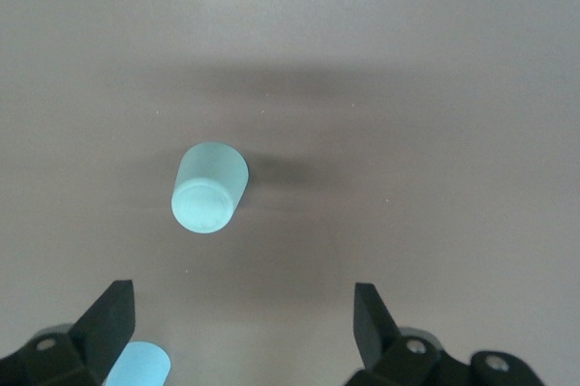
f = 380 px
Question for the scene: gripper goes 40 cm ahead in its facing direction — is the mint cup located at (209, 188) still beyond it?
Nope.
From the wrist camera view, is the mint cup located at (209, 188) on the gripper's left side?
Yep.
